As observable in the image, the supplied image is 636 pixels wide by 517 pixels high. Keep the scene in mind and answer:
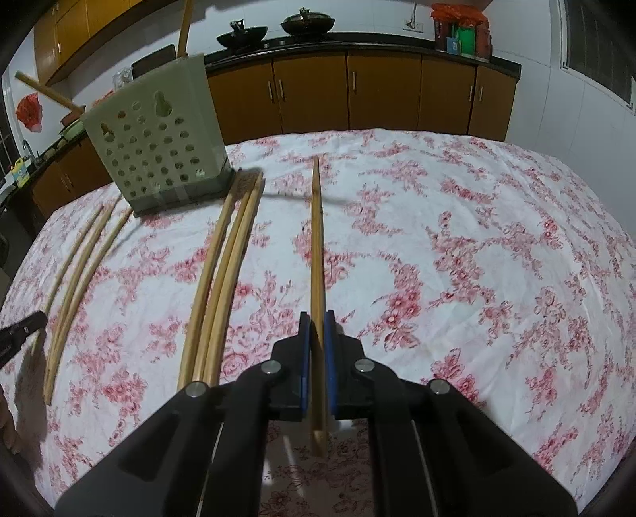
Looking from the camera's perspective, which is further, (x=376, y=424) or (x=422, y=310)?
(x=422, y=310)

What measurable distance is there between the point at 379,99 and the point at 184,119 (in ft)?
4.21

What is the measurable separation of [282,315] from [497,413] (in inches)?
5.41

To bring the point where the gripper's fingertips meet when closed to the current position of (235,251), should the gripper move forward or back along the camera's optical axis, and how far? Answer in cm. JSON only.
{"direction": "forward", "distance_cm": 3.9}

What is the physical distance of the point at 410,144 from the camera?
28.0 cm

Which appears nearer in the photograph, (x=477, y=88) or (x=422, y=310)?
(x=422, y=310)

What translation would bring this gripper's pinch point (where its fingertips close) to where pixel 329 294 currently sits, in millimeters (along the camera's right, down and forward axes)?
(7, -16, 16)

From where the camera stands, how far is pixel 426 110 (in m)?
1.12

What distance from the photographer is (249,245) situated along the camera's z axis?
17.8cm

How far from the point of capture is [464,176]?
22.8cm

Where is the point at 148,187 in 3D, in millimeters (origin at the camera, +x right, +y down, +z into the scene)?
(-174, -75, 202)

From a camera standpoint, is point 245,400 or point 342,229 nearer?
point 245,400

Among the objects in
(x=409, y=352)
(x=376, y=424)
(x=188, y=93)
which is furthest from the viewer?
(x=188, y=93)

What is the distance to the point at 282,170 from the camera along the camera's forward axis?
0.25 metres

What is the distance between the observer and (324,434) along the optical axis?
0.306 feet

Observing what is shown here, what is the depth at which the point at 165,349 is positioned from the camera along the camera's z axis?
0.13m

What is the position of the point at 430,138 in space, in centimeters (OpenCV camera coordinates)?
(16.6, -17.6, 29.6)

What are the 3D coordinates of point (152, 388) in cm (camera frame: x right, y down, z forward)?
(-10.0, 7.8, 10.8)

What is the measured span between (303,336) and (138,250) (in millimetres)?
191

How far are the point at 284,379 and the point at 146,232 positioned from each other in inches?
8.61

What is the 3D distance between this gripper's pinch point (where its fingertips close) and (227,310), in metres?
0.06

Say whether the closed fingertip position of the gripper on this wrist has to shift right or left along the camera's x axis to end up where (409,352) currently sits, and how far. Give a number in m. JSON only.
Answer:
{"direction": "right", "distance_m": 0.048}

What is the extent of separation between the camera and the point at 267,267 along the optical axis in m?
0.16

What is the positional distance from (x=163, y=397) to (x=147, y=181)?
20.3 cm

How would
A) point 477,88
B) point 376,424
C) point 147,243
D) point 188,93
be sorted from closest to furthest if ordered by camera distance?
point 376,424
point 188,93
point 147,243
point 477,88

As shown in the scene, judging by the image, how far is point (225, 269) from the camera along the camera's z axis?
16.0 cm

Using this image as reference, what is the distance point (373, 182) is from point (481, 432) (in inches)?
8.54
